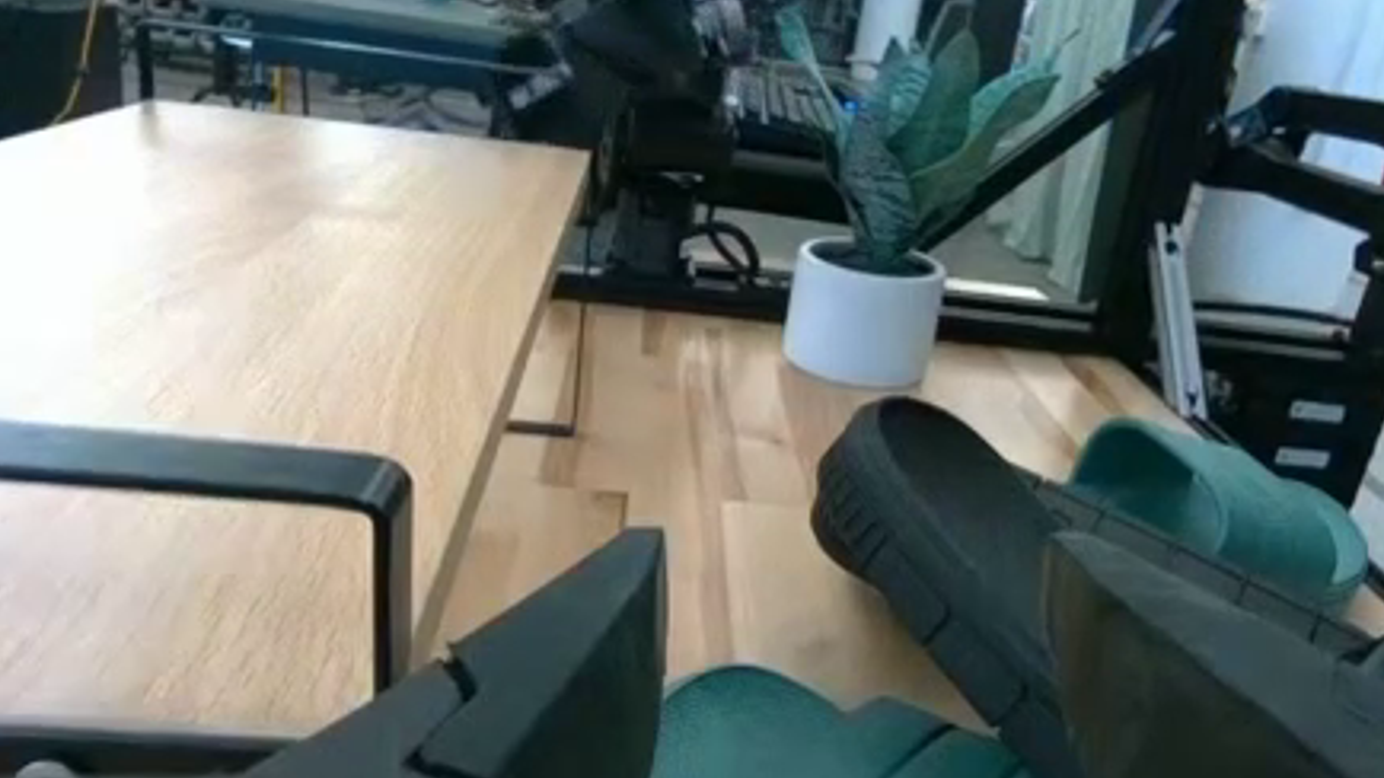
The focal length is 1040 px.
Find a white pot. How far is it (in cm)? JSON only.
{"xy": [865, 317], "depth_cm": 66.3}
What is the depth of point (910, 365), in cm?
68.6
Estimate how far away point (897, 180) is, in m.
0.645
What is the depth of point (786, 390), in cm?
63.4
